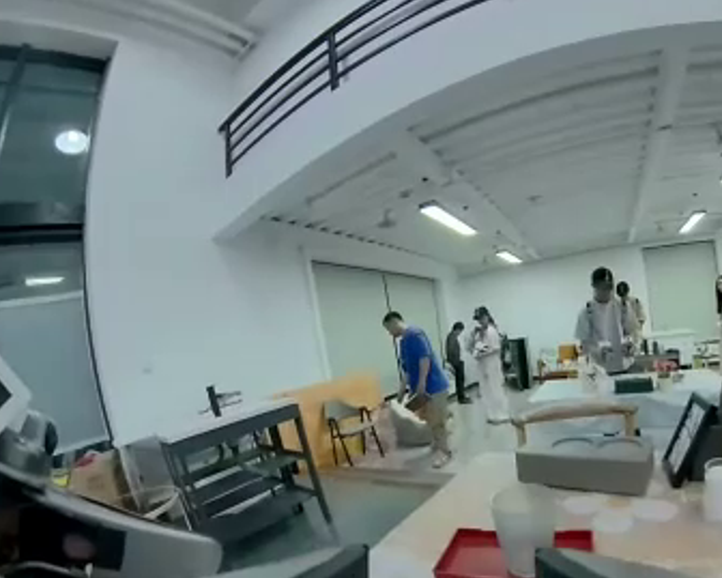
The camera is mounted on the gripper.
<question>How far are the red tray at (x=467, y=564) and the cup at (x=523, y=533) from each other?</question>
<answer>0.11 m</answer>
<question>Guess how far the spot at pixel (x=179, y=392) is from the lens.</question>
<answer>2.69 m</answer>
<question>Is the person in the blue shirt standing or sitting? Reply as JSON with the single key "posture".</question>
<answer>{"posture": "standing"}</answer>
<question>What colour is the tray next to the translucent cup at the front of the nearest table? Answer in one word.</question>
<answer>Red</answer>
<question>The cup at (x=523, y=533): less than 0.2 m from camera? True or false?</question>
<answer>false</answer>
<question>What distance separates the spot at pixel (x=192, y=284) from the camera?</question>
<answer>3.05 m</answer>
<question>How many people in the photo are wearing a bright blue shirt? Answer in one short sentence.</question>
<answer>One person is wearing a bright blue shirt.</answer>
